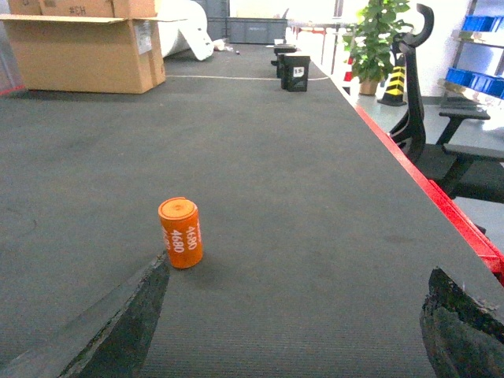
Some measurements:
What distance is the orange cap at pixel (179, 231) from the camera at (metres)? 0.368
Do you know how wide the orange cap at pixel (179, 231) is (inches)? 1.7
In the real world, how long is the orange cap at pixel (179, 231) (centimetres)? 9.0
